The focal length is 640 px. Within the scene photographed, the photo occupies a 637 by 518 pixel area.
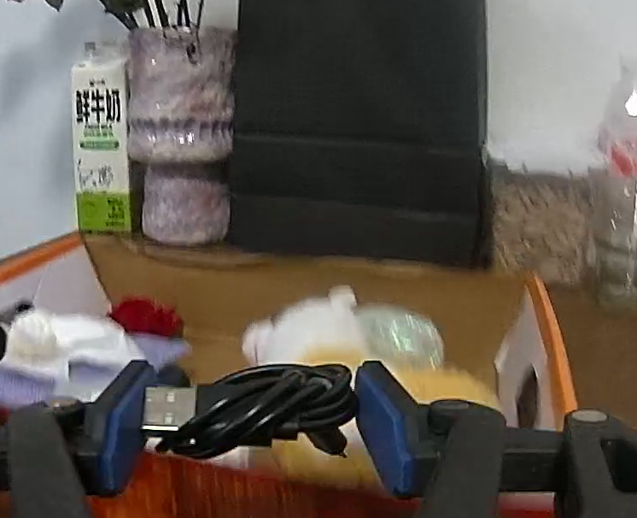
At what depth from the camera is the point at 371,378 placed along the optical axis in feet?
0.420

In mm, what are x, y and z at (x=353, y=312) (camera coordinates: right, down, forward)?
(18, 28, 337)

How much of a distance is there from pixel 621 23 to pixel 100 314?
58.8 cm

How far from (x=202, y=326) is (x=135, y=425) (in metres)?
0.351

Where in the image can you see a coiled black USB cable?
(255, 410)

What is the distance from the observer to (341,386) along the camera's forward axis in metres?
0.139

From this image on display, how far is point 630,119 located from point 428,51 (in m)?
0.226

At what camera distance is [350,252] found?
0.638 meters

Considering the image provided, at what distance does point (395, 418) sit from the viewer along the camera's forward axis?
4.25 inches

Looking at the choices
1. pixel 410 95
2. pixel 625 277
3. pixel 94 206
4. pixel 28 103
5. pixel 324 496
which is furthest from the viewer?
pixel 28 103

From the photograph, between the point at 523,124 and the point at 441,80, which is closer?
the point at 441,80

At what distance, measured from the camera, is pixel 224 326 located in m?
0.454

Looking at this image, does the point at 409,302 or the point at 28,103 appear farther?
the point at 28,103

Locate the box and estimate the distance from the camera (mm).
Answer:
(547, 334), 307 mm

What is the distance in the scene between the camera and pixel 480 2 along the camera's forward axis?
53.1 centimetres

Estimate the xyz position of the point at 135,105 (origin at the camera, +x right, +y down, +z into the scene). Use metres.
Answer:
(-0.202, -0.170, 0.672)

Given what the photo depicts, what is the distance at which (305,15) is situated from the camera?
59.9 centimetres

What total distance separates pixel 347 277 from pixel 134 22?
0.436 meters

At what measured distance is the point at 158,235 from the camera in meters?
0.717
